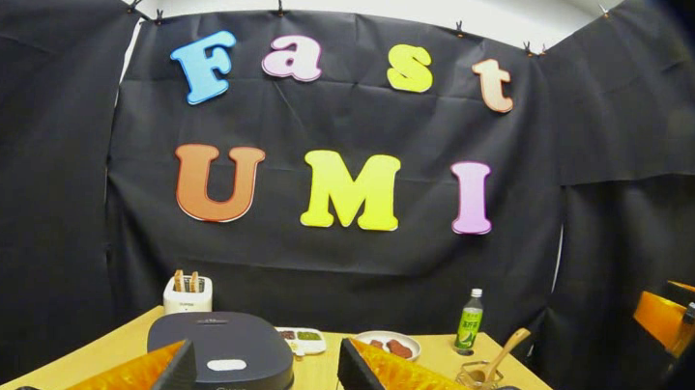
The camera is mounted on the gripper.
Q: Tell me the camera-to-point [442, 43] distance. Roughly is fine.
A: ~1.17 m
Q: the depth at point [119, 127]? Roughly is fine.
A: ~0.90 m
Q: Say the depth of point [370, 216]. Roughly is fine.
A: ~1.10 m
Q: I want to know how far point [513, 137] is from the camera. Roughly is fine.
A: ~1.13 m
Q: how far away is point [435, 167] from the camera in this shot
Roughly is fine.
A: ~1.14 m
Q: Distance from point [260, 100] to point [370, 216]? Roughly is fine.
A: ~0.63 m
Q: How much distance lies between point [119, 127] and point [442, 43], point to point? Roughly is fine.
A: ~1.39 m
